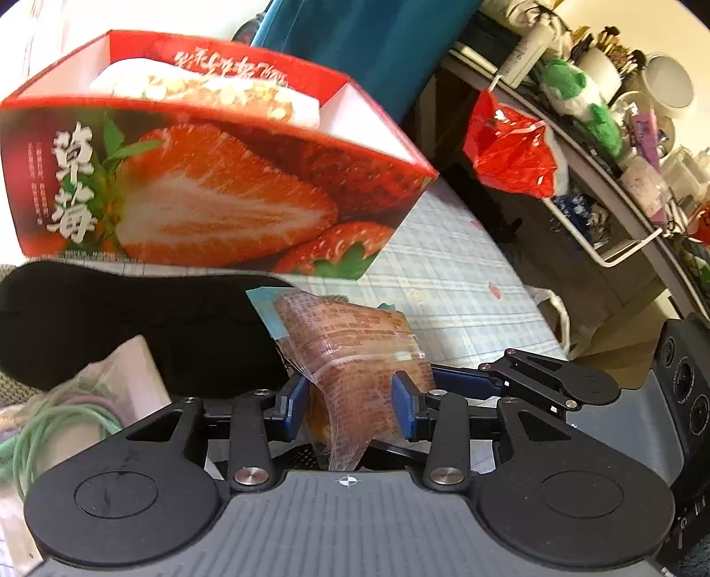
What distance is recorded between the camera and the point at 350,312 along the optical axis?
0.176 m

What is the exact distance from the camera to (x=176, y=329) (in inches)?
6.43

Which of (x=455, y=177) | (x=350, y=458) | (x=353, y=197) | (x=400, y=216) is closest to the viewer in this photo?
(x=350, y=458)

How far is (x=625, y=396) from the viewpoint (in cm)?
13.9

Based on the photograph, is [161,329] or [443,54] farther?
[443,54]

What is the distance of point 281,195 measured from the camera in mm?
201

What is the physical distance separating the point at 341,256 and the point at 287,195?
0.266 ft

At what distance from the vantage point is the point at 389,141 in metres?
0.265

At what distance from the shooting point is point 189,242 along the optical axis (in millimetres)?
208

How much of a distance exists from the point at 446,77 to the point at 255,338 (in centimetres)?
70.9

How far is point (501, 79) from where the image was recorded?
419 mm

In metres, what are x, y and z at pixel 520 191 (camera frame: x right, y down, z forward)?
(0.236, -0.148, 0.397)

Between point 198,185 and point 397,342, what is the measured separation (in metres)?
0.147

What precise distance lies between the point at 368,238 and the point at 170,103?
0.580 feet

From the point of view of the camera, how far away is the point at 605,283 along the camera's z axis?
755mm

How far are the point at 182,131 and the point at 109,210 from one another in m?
0.073

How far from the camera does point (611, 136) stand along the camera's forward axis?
41.6cm

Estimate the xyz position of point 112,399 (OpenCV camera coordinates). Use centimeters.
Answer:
(-11.4, 4.8, 12.4)

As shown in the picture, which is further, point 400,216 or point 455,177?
point 455,177

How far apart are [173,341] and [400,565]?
160mm

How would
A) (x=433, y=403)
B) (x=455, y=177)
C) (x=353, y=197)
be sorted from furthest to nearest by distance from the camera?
(x=455, y=177), (x=353, y=197), (x=433, y=403)

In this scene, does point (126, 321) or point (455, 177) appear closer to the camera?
point (126, 321)

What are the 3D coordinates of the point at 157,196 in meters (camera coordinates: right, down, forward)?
(-0.116, -0.062, 0.170)
